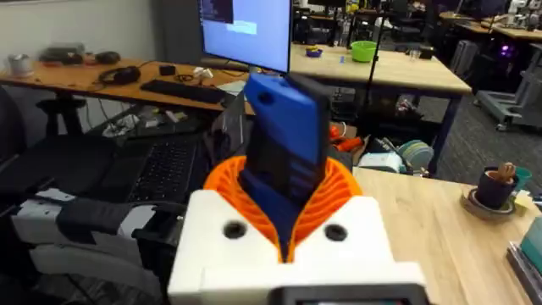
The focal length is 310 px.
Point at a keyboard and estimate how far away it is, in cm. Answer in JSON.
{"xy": [212, 96], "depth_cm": 176.0}
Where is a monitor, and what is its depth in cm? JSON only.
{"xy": [246, 24], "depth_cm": 166.4}
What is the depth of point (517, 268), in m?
0.62
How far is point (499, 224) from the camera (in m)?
0.77
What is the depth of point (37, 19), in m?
2.16
